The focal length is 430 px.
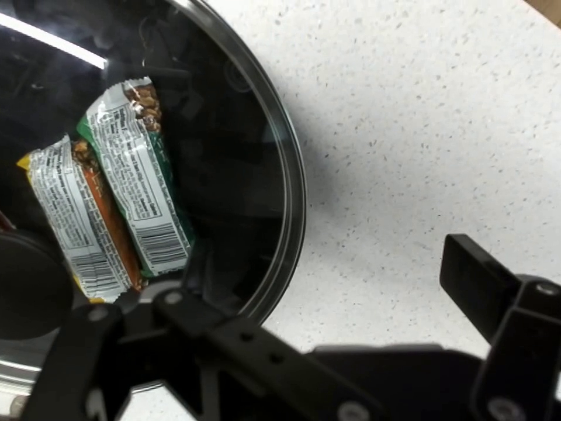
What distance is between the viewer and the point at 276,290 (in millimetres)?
259

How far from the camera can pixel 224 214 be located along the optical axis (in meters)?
0.29

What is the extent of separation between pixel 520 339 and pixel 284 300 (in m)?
0.27

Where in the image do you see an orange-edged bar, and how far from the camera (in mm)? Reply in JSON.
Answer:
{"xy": [80, 228], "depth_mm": 258}

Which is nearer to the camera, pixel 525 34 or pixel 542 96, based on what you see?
pixel 525 34

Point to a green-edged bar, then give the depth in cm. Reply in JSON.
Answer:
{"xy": [135, 181], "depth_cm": 24.7}

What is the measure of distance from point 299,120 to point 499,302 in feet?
0.58

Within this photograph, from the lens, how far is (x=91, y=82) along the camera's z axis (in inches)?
9.61

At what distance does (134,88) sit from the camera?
0.24m

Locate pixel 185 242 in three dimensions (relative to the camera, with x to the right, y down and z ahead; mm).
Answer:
(-62, 21, 275)

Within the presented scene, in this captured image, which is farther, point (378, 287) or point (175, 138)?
point (378, 287)

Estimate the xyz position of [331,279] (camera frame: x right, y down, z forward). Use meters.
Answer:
(0.040, 0.055, 0.346)

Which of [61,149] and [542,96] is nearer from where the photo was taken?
[61,149]

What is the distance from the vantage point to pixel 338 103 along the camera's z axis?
27.3cm

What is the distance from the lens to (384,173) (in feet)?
0.99

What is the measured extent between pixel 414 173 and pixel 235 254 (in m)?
0.14

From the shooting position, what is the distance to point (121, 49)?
23.7cm

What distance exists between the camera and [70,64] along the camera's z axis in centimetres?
23.8

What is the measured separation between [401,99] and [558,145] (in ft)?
0.40
